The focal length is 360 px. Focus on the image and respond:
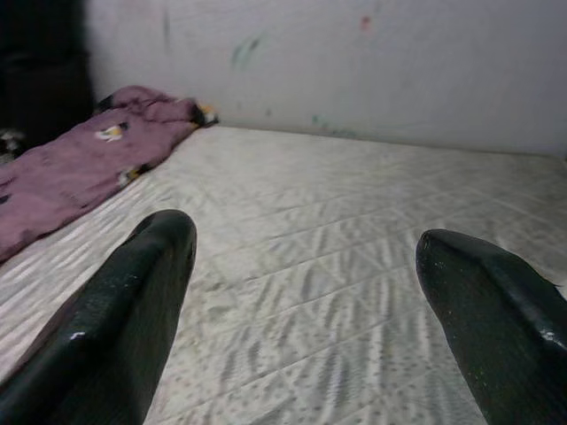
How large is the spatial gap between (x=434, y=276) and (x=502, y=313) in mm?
28

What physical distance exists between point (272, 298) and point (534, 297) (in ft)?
1.916

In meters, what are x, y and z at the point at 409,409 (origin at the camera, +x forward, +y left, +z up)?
(0.461, -0.161, -0.257)

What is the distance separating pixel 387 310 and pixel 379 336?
0.194 feet

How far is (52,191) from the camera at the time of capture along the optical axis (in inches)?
36.16

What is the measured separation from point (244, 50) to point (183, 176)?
0.565 m

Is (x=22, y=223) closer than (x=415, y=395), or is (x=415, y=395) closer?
(x=415, y=395)

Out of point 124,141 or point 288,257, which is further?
point 124,141

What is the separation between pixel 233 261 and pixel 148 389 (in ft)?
2.123

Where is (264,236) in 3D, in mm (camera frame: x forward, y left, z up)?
(788, 45, -58)

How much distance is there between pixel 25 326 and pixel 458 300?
0.692m

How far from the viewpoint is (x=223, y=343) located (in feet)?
1.788

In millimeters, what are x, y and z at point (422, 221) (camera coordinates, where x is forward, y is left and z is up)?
(844, -323, -27)

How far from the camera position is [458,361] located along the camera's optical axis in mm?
83

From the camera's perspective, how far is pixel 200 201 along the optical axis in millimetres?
921

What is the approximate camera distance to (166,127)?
4.278 ft

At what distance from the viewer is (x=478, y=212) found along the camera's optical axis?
2.891 feet

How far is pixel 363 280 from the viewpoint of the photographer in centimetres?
67.0

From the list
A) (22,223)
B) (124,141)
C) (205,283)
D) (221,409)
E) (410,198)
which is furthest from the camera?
(124,141)

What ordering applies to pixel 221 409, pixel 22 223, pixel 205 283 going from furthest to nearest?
1. pixel 22 223
2. pixel 205 283
3. pixel 221 409

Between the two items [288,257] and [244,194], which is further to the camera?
[244,194]

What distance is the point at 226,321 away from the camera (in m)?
0.582

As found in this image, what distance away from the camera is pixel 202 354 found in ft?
1.737
